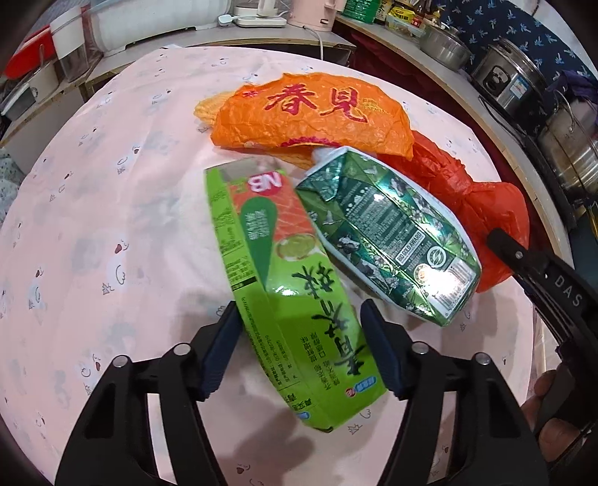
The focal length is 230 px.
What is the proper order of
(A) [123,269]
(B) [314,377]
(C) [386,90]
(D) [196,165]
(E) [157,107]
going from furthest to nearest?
(C) [386,90] → (E) [157,107] → (D) [196,165] → (A) [123,269] → (B) [314,377]

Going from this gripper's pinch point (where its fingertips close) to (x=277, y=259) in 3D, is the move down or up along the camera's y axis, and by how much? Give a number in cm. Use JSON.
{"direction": "up", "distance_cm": 2.7}

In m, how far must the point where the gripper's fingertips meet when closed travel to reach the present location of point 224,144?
0.12

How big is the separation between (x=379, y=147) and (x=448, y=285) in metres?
0.09

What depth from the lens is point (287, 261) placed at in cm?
11.0

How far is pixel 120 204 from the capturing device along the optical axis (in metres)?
0.13

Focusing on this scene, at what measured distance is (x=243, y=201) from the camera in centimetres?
12.1

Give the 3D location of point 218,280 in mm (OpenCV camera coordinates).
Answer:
(-47, 22, 127)

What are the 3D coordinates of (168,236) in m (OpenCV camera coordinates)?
(-0.085, -0.004, 0.132)

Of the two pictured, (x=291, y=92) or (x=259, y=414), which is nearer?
(x=259, y=414)

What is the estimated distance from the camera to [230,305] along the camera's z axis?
0.11m

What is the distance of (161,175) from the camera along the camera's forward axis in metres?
0.15

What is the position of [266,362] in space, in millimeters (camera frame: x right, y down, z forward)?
(-16, 57, 98)

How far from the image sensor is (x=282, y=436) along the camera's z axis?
0.10 meters

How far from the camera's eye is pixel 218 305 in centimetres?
12.2

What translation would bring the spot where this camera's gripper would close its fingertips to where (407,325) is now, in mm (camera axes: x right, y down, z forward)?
(74, 22, 8)

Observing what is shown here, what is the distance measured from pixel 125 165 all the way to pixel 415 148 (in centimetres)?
23.7

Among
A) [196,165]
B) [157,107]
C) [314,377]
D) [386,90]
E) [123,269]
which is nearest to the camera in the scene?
[314,377]

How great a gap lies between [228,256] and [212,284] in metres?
0.03

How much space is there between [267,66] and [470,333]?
0.39 m

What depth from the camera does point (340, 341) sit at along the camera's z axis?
0.327ft

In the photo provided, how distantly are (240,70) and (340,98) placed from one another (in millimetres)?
196

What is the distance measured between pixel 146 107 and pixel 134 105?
0.073 feet

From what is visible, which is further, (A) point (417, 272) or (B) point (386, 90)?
(B) point (386, 90)

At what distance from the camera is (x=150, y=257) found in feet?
0.41

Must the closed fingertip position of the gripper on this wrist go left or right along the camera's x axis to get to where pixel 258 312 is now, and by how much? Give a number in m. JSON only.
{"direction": "left", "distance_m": 0.019}
